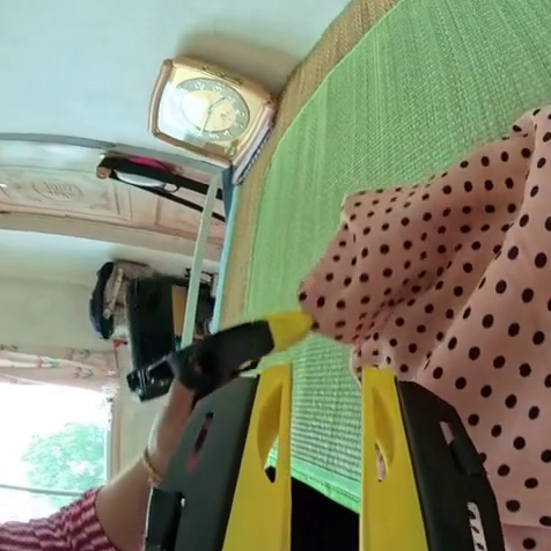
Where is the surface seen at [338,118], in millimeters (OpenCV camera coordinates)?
(100, -282, 556)

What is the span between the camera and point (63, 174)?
1490 mm

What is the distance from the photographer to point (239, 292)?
919 millimetres

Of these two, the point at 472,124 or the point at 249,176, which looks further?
the point at 249,176

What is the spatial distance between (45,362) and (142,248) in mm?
1484

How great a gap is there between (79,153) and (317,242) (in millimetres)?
1351

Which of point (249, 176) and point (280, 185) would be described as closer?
point (280, 185)

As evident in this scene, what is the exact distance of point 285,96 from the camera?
96.3 centimetres

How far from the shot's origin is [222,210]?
144.5 cm

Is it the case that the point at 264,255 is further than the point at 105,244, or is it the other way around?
the point at 105,244

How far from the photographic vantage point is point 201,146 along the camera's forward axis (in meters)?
1.23

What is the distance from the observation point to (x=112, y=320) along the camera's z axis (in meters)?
2.20

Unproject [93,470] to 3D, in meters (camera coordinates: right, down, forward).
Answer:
(-1.890, 1.728, 2.555)

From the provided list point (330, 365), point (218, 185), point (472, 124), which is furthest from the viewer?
point (218, 185)

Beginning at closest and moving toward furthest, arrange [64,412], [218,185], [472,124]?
[472,124] < [218,185] < [64,412]

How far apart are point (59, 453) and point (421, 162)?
3603mm

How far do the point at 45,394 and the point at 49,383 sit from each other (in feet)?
0.97

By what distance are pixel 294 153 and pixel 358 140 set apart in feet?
0.90

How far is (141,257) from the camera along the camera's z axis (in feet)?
7.80

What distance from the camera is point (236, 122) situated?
1.11 m

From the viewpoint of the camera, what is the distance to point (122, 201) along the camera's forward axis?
71.80 inches

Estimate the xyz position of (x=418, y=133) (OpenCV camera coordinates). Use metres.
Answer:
(0.153, -0.172, 0.345)

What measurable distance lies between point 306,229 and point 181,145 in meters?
0.85
